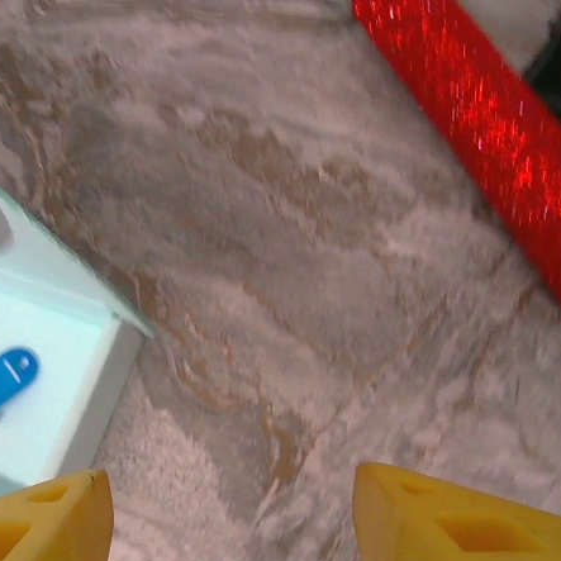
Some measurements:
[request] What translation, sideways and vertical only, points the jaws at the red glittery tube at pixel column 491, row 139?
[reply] To aim the arm at the red glittery tube at pixel column 491, row 139, jog it 11.3 cm to the right and 4.6 cm up.
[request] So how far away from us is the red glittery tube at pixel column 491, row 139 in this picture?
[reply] The camera is separated from the red glittery tube at pixel column 491, row 139 by 21.0 cm.
